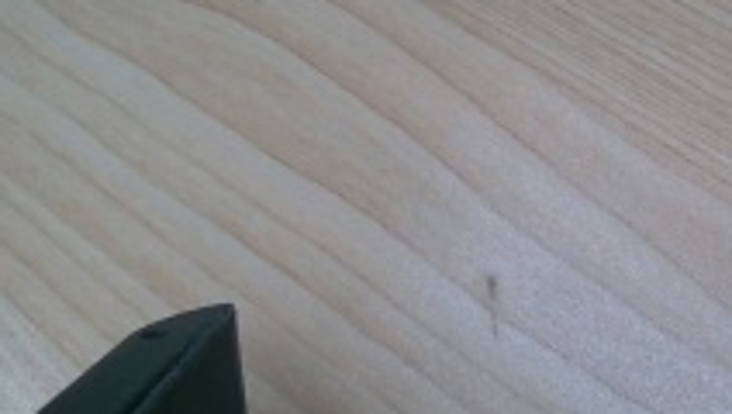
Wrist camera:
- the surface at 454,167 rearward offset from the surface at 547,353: 0.8in
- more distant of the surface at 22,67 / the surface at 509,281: the surface at 22,67
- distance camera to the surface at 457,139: 5.0in
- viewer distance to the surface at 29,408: 4.4in
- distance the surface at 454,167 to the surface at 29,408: 2.8in
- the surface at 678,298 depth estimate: 4.1in
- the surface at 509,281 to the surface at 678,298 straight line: 1.0in
